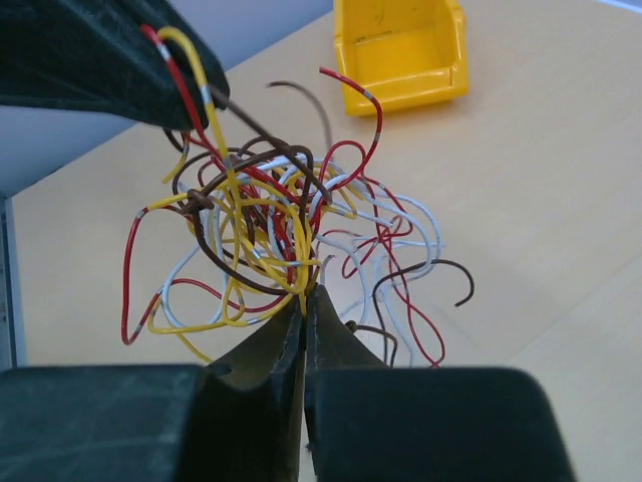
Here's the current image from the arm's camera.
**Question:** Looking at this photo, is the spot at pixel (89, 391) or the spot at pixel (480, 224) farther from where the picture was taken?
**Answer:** The spot at pixel (480, 224)

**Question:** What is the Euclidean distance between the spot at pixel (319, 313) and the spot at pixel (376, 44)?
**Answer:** 46.8 cm

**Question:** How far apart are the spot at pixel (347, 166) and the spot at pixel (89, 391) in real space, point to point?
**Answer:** 37.1 cm

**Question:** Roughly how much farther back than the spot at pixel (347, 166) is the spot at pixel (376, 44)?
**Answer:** 10.0 cm

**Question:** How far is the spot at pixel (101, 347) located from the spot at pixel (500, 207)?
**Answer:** 35.9 cm

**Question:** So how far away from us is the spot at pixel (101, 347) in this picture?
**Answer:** 34.2 cm

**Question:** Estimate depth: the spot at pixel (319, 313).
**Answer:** 11.2 cm

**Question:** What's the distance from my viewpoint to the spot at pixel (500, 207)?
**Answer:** 32.3 cm

